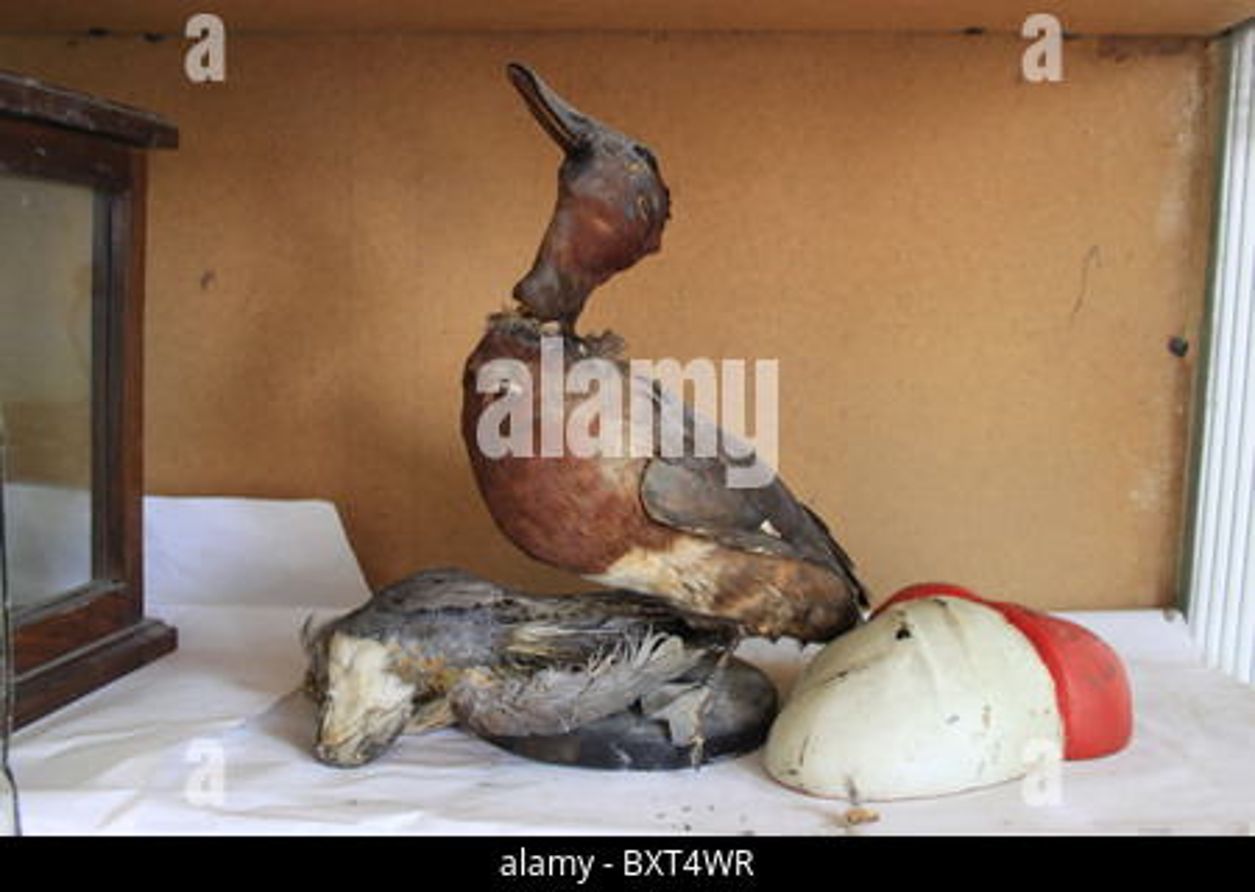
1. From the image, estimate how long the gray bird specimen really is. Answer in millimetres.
~250mm
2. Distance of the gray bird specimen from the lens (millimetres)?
~993mm
